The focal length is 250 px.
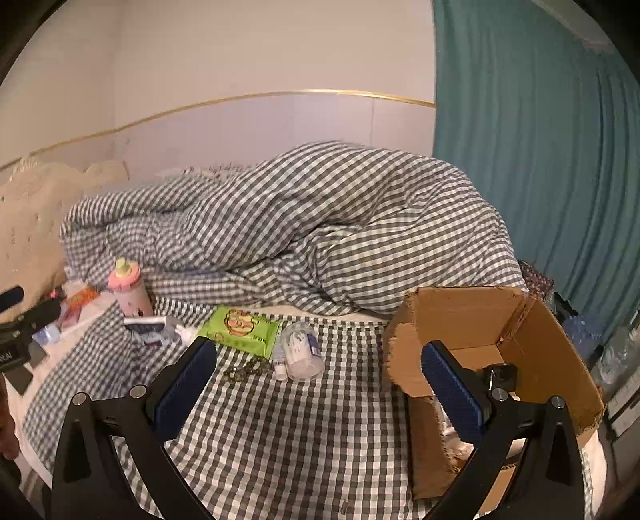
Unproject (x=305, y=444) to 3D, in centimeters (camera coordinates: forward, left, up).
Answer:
(27.8, 2.0, -24.3)

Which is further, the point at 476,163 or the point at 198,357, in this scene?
the point at 476,163

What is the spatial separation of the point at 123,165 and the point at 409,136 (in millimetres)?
1877

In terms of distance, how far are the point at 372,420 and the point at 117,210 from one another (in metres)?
0.741

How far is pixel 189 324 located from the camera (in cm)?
47.7

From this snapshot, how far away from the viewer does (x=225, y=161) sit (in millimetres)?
1234

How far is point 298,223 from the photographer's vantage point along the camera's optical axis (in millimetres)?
445

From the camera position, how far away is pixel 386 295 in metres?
0.454

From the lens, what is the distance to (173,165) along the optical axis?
4.113ft

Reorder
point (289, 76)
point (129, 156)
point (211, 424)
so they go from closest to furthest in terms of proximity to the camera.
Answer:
point (211, 424), point (289, 76), point (129, 156)

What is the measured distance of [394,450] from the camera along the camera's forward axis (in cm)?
25.5

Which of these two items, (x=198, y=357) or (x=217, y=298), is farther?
(x=217, y=298)

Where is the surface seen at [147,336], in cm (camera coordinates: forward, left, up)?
(39.9, 34.9, -13.8)

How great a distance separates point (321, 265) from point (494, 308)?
33.5 cm

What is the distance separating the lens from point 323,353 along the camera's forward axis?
1.416 ft

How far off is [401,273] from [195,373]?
16.24 inches

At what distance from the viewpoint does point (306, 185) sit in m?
0.425

